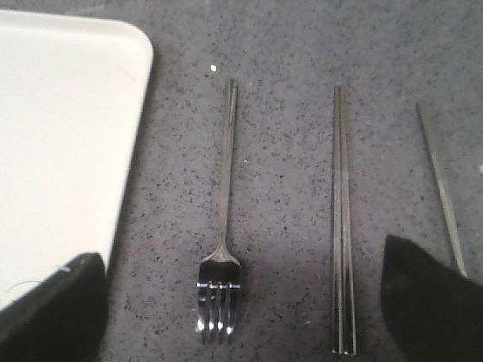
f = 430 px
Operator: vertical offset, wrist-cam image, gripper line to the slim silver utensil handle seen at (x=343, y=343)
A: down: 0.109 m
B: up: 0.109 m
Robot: A
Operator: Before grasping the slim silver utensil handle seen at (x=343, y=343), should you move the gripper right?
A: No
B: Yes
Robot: B
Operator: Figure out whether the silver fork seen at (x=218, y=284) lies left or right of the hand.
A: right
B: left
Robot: B
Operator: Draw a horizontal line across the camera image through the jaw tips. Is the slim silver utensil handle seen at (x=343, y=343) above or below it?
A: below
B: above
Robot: A
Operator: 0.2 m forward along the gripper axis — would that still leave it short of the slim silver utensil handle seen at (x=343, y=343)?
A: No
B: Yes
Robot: A
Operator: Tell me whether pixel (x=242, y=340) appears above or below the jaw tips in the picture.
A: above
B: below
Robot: B
